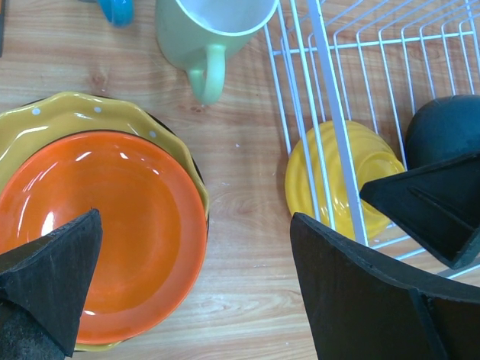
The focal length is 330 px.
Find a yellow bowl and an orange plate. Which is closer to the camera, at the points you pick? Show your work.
Yellow bowl: at (375, 163), depth ≈ 27.5 cm
Orange plate: at (106, 171), depth ≈ 24.7 cm
Comparison: 24.7 < 27.5
Closer: orange plate
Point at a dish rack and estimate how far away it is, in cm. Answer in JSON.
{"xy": [374, 53], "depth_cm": 37.5}
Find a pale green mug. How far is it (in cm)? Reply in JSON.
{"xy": [214, 14], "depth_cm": 30.3}
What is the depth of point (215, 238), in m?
0.31
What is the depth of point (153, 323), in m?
0.24
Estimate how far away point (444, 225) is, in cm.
19.0
